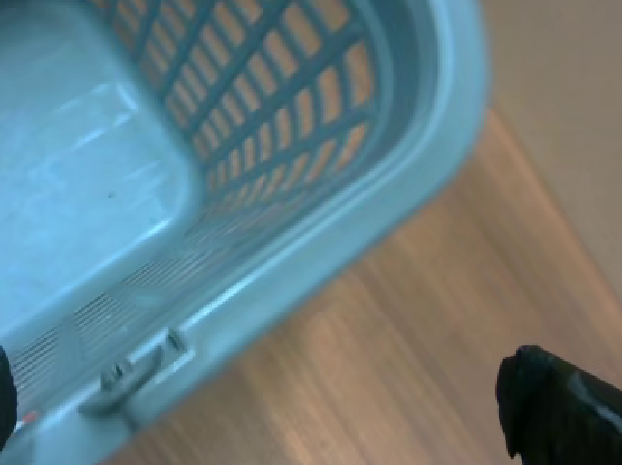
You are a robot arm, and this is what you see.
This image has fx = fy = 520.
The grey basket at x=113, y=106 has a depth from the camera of 15.1 inches.
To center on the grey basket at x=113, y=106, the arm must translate left.
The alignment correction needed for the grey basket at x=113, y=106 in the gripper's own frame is 4.4 inches to the left and 1.5 inches down.
